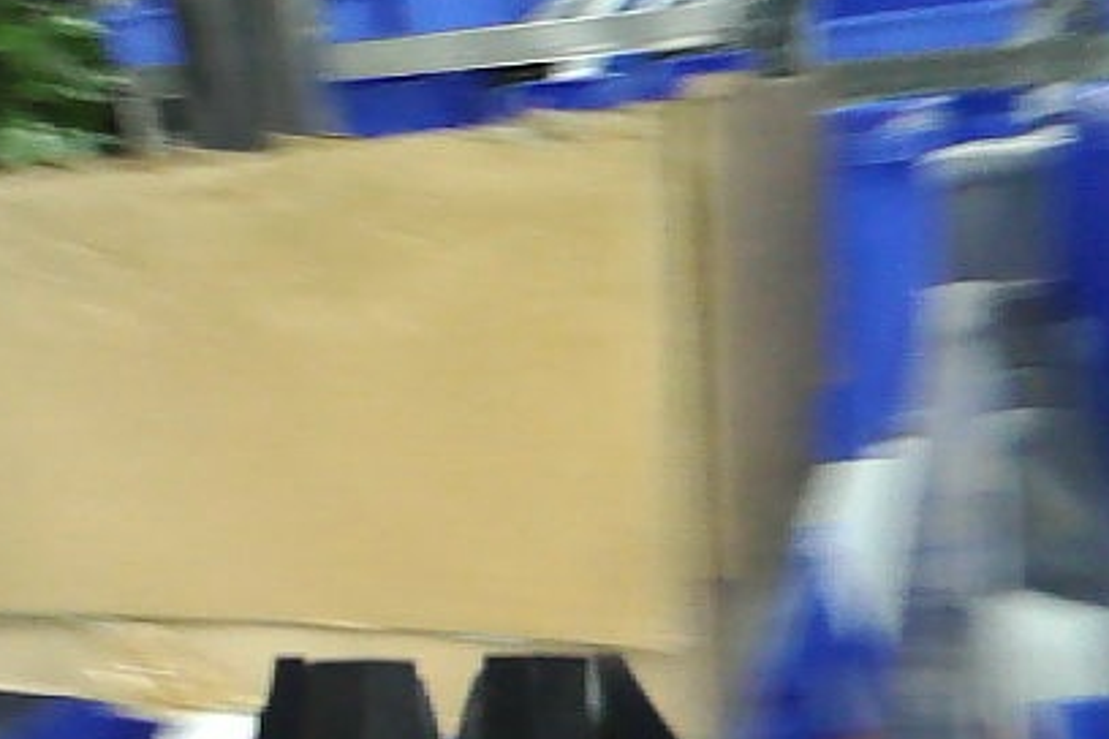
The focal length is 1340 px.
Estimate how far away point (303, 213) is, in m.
0.412
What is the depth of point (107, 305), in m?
0.445
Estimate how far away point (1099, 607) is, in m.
0.517
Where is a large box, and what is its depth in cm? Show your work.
Pixel: (474, 387)
Endpoints: (330, 143), (374, 630)
Size in the image = sqrt((374 - 330)**2 + (630 - 143)**2) = 489 px
Actual size ~ 15.8 cm
Distance from the camera = focal length * actual size / size in the image = 1340 * 15.8 / 489 = 43.3 cm
